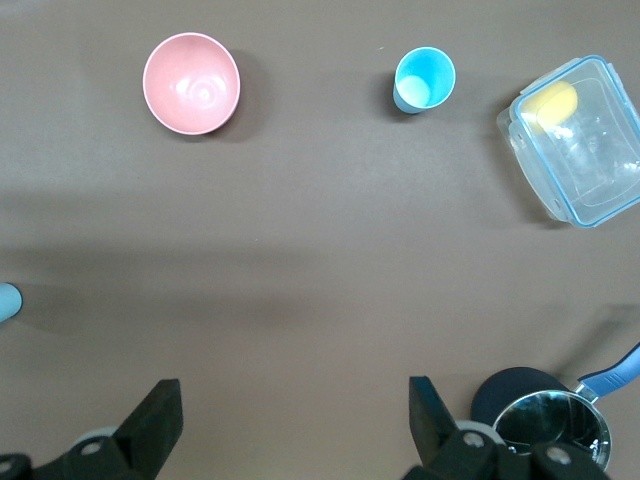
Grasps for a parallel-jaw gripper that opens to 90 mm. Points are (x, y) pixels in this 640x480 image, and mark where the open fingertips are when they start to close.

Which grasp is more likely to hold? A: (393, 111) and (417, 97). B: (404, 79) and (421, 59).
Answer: A

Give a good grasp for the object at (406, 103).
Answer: [[398, 112], [411, 96]]

